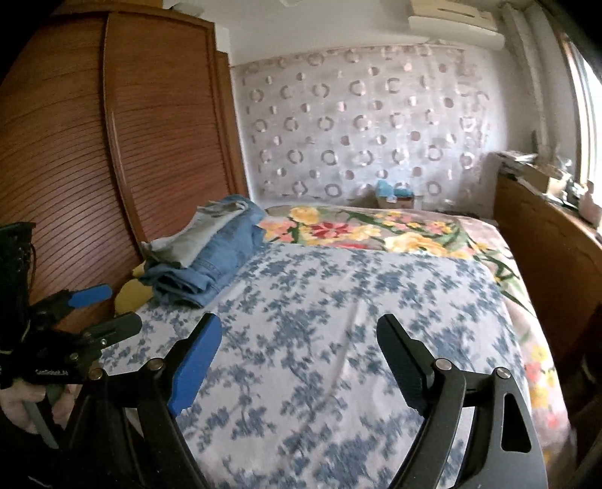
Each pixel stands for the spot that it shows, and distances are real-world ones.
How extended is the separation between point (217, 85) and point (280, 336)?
1408 mm

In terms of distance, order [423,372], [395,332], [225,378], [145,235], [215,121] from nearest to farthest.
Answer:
[423,372]
[395,332]
[225,378]
[145,235]
[215,121]

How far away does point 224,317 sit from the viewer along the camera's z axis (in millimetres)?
384

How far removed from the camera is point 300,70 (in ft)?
5.166

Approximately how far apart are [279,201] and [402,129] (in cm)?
135.1

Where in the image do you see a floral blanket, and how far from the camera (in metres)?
(376,226), 1.153 metres

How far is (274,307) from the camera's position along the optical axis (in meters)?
0.396

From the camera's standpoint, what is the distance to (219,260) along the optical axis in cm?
46.2

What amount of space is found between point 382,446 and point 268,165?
91.01 inches

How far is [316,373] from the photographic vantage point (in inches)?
10.72

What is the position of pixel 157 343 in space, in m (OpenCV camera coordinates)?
(-0.233, 0.139, 0.337)

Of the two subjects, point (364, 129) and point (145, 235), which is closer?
point (145, 235)

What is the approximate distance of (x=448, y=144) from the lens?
144.5 centimetres

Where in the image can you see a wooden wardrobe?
(93, 150)

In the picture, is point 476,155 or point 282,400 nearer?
point 282,400

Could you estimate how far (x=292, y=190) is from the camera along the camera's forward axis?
2219mm

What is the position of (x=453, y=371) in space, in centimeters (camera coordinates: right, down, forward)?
(6.0, 4.2, 6.9)

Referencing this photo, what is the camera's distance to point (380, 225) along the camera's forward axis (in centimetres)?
115.7

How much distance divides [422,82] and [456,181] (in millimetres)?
855
